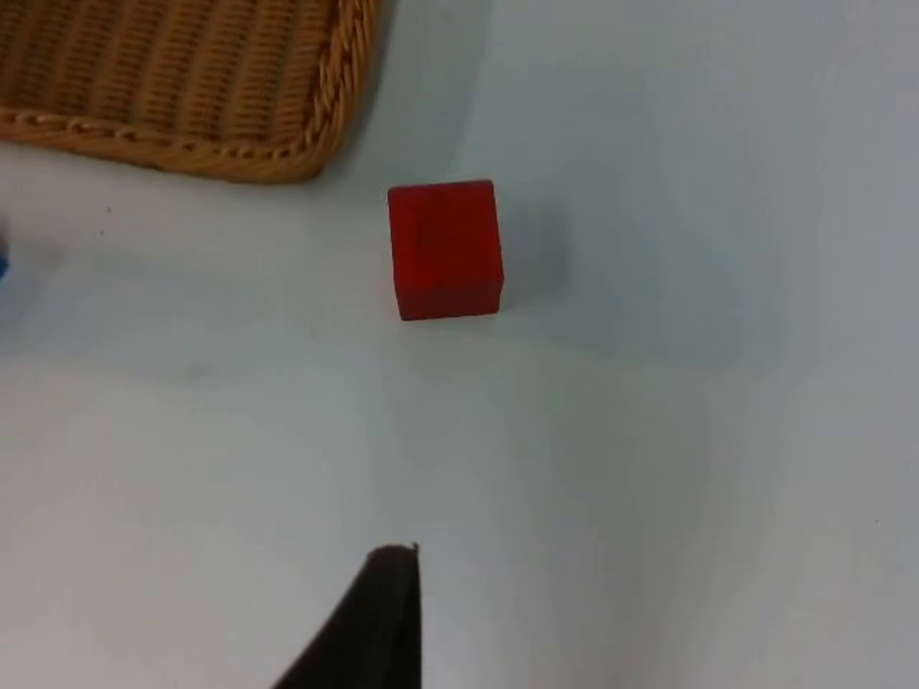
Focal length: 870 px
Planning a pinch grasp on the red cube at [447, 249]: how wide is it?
~0.048 m

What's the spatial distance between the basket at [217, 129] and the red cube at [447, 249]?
~0.148 m

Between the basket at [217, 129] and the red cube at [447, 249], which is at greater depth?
the basket

